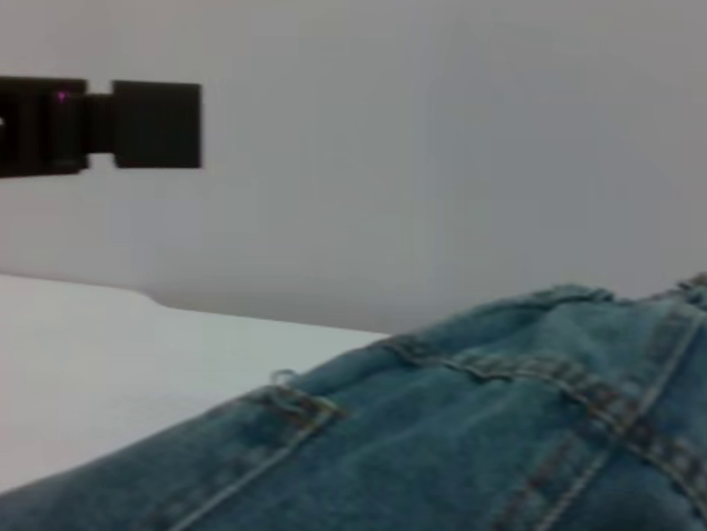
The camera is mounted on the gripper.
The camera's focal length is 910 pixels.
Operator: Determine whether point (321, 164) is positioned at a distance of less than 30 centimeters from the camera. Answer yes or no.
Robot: no
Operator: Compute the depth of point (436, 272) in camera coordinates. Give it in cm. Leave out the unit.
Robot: 47.9
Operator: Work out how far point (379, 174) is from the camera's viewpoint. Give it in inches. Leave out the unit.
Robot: 18.8
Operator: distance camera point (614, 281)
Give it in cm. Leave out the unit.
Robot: 43.3
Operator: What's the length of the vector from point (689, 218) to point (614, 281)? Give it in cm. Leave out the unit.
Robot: 4.7
